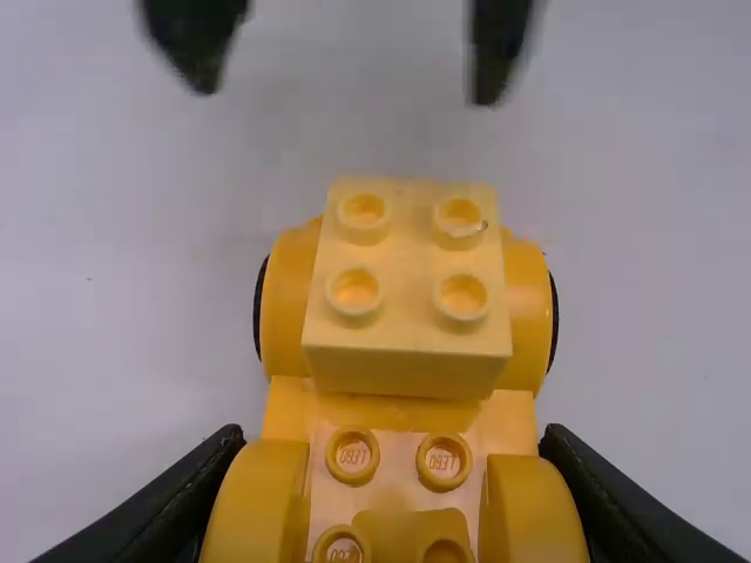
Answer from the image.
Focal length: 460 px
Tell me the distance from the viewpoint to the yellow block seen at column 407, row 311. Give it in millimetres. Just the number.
72

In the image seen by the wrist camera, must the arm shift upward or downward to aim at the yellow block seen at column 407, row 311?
up

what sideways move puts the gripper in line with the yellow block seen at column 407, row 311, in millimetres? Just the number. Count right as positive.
3

